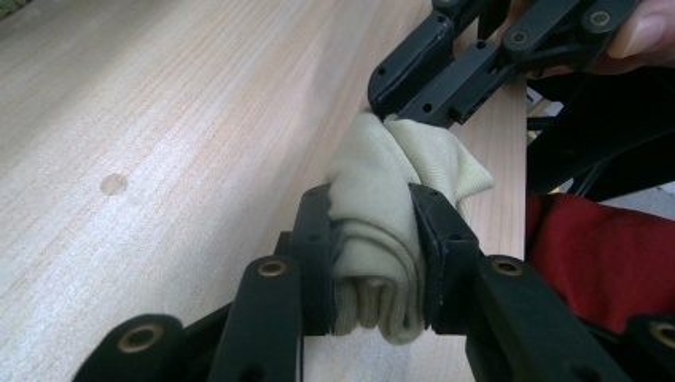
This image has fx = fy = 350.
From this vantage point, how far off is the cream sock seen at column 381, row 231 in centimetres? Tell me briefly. I'd say 7.7 centimetres.
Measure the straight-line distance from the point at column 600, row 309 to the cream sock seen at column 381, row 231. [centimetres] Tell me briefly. Estimated: 21.7 centimetres.
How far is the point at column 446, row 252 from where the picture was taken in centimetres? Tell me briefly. That's 6.8 centimetres.
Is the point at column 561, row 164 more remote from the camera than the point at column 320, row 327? yes
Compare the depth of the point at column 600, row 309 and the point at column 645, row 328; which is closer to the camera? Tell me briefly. Looks like the point at column 645, row 328.
